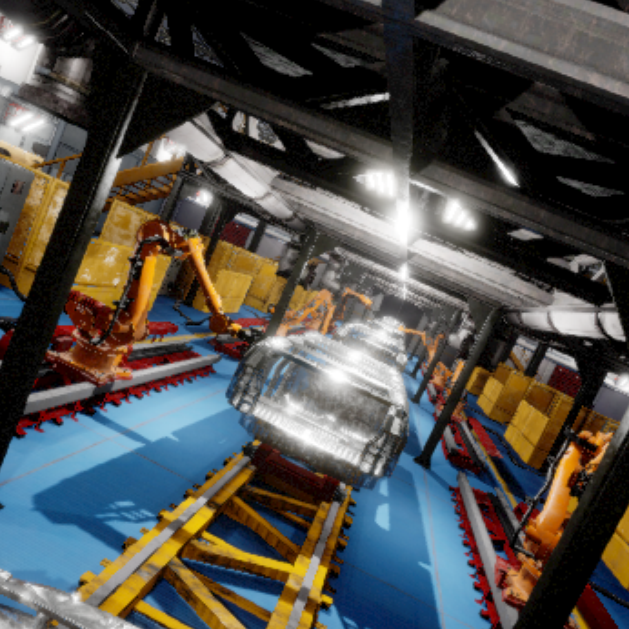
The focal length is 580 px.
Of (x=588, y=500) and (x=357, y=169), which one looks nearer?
(x=588, y=500)

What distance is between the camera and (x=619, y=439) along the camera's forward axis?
3516mm

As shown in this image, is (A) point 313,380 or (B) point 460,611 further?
(A) point 313,380

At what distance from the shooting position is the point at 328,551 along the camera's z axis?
5547mm

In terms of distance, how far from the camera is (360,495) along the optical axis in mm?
8218

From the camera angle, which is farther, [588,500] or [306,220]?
[306,220]

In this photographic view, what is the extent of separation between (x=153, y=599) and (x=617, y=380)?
134 feet

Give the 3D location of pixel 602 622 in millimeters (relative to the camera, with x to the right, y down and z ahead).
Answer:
(2875, 3096, 5761)

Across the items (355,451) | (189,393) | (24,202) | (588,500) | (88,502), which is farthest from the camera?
(24,202)

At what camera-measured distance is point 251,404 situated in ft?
18.9

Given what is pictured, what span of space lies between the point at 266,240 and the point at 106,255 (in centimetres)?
4393

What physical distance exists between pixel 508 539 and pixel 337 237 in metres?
6.36

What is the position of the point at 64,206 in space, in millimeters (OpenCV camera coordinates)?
(-1718, -731, 3981)

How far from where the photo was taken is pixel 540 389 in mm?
20986

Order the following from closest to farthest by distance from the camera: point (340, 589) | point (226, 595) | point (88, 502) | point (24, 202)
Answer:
point (226, 595) < point (88, 502) < point (340, 589) < point (24, 202)

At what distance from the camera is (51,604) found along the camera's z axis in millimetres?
2286

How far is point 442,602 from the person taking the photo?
6.07 metres

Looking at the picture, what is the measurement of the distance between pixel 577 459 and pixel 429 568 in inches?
84.0

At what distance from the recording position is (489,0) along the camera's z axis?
5.61ft

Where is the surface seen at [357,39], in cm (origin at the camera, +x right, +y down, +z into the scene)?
(26, -173, 377)

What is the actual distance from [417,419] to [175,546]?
12.8 m

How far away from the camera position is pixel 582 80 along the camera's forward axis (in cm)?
163

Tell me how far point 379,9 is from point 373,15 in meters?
0.05
